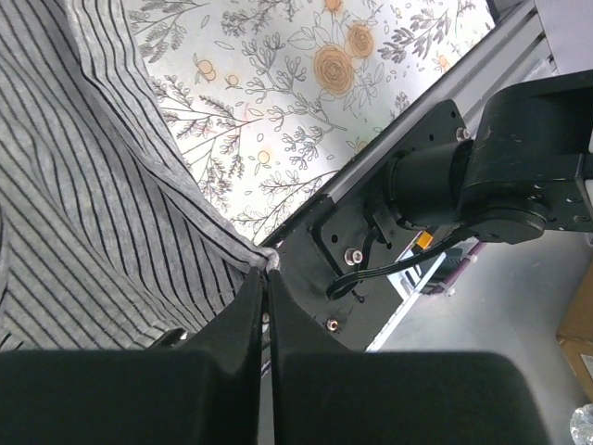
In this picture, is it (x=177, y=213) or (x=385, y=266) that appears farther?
(x=385, y=266)

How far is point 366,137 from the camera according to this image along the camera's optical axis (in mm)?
332

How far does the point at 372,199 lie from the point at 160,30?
192mm

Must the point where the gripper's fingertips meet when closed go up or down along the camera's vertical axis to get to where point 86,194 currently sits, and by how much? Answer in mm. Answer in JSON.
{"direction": "up", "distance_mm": 34}

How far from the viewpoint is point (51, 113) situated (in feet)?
0.611

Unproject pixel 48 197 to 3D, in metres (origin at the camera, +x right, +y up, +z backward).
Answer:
(-0.119, 0.012, -0.184)

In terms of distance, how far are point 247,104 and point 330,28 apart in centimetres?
10.1

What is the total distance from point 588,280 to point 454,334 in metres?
0.266

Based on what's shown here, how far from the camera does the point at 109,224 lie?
0.193 meters

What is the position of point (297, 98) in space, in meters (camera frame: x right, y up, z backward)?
(0.001, 0.091, -0.294)

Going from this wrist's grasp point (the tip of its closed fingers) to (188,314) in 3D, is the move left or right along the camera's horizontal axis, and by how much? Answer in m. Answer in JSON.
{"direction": "left", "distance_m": 0.045}

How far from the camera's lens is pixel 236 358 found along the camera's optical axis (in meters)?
0.072

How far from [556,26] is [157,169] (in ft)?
1.657

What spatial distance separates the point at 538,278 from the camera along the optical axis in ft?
1.573

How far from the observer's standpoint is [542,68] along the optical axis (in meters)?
0.487

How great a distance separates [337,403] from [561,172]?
0.705 ft

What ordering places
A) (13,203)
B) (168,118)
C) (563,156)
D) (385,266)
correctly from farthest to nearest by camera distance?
1. (385,266)
2. (168,118)
3. (563,156)
4. (13,203)

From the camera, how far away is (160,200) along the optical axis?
0.201 m

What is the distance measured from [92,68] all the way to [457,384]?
216 millimetres

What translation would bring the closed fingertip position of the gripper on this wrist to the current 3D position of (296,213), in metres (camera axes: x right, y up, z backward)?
(0.011, 0.027, -0.147)

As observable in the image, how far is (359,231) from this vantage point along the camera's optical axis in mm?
313

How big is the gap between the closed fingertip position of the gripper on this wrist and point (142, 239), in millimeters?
84

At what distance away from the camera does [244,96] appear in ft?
0.885

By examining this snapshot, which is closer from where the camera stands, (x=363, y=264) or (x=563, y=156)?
(x=563, y=156)

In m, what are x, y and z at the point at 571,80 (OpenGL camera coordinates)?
(0.145, 0.075, -0.218)

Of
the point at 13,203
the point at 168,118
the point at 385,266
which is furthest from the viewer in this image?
the point at 385,266

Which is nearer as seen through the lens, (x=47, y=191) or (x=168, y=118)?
(x=47, y=191)
